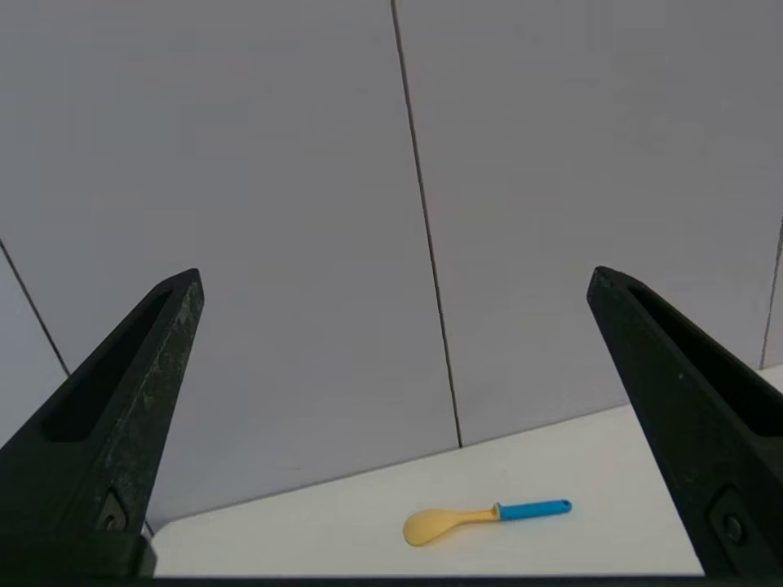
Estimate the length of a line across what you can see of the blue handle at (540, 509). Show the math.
Real size: about 7.5 cm
Edge pixels: (499, 512), (571, 508)
Size in pixels = sqrt((571 - 499)^2 + (512 - 508)^2) = 72 px
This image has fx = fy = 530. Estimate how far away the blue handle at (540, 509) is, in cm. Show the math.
Depth = focal length * real size / size in pixels = 530 * 7.5 / 72 = 55.2 cm
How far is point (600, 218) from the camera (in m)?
0.554
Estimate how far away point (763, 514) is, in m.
0.070
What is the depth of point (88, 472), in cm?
6.8
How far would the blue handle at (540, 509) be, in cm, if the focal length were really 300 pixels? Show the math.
Depth = focal length * real size / size in pixels = 300 * 7.5 / 72 = 31.2 cm
